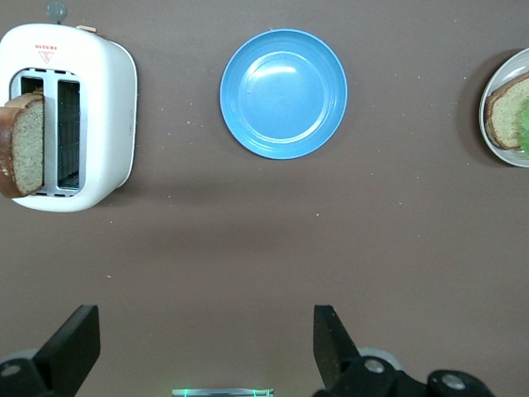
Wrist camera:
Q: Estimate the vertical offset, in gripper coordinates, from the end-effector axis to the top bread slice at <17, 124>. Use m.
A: It's 0.095 m up.
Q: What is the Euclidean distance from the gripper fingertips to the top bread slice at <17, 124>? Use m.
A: That's about 0.308 m.
